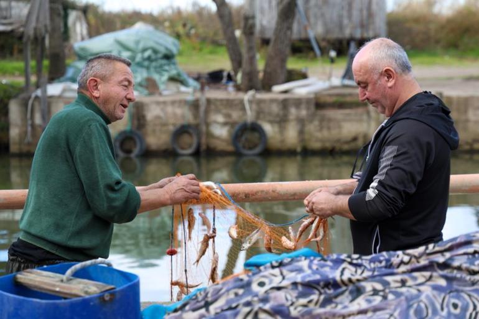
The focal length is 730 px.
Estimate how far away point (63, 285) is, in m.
2.76
